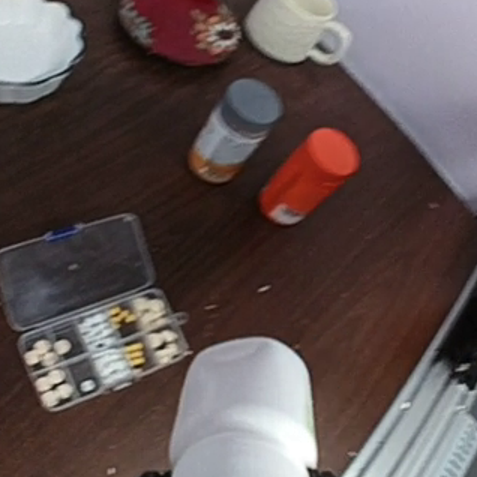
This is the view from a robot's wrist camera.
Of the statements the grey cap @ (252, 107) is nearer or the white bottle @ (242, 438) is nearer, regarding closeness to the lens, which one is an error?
The grey cap is nearer.
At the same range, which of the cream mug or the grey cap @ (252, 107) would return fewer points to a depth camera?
The grey cap.
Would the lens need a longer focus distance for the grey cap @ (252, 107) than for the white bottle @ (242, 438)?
Yes.
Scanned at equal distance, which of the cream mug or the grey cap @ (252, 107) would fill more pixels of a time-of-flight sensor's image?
The cream mug.
